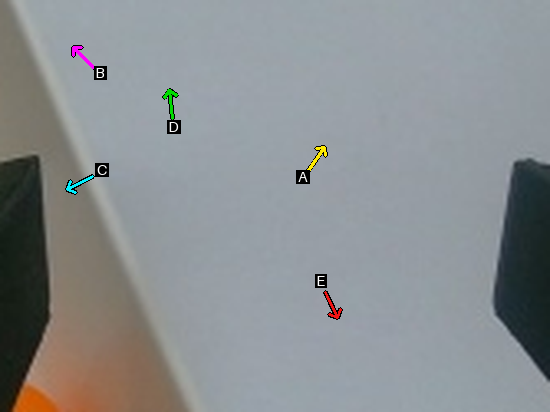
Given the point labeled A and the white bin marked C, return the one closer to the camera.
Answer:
The white bin marked C
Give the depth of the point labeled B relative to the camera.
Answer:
Approx. 11.3 inches
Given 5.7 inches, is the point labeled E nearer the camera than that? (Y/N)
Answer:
N
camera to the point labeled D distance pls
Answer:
Approx. 11.5 inches
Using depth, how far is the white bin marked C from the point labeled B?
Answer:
Approx. 5.9 inches
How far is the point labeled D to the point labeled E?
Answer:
Approx. 4.5 inches
